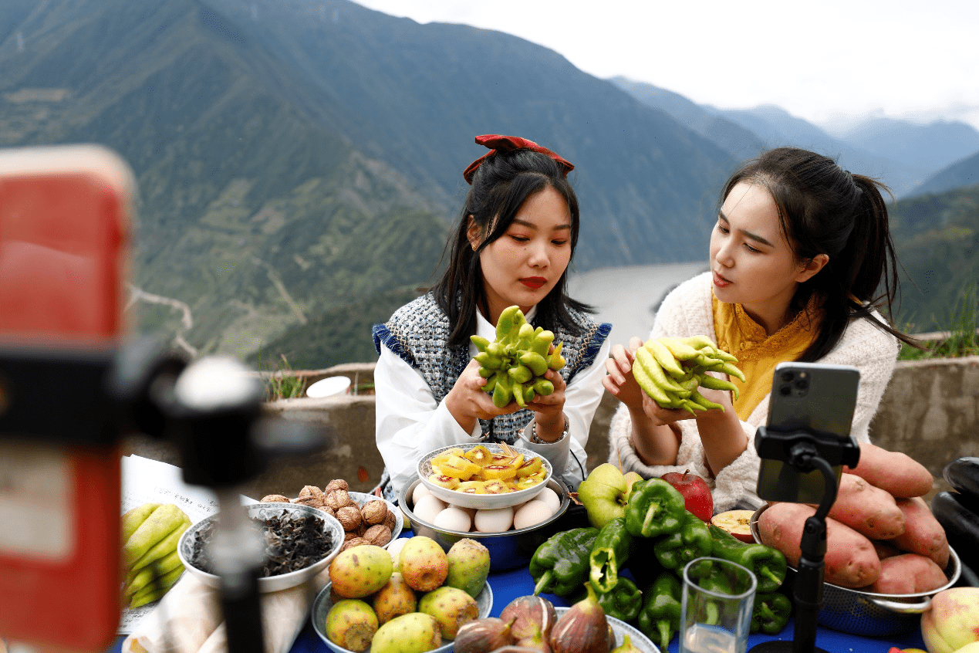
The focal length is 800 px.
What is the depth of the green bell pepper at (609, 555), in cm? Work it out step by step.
Endpoints: (624, 520), (593, 587)
Real size: about 8.3 cm
Apparent size = sqrt((624 - 593)^2 + (587 - 520)^2) = 74 px
Depth = focal length * real size / apparent size = 800 * 8.3 / 74 = 89.7 cm
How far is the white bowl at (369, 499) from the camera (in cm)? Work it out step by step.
Endpoints: (351, 492), (396, 537)
Real size: about 8.5 cm
Apparent size = sqrt((396 - 351)^2 + (537 - 492)^2) = 64 px
Depth = focal length * real size / apparent size = 800 * 8.5 / 64 = 106.2 cm
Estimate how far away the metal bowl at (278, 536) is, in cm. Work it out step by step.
Endpoints: (179, 543), (343, 543)
Real size: about 17.7 cm
Apparent size = 343 - 179 = 164 px
Depth = focal length * real size / apparent size = 800 * 17.7 / 164 = 86.3 cm
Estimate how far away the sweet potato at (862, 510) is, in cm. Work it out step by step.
Endpoints: (837, 493), (904, 529)
Real size: about 8.4 cm
Apparent size = sqrt((904 - 837)^2 + (529 - 493)^2) = 76 px
Depth = focal length * real size / apparent size = 800 * 8.4 / 76 = 88.4 cm
